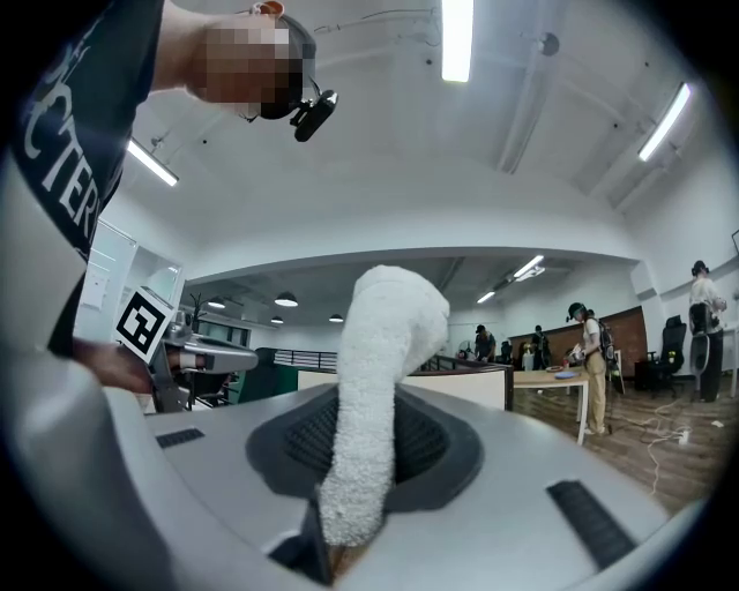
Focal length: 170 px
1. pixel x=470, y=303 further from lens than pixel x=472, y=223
yes
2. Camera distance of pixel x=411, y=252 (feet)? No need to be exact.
6 ft
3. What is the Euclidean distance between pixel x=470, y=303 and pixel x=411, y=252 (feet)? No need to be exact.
19 ft
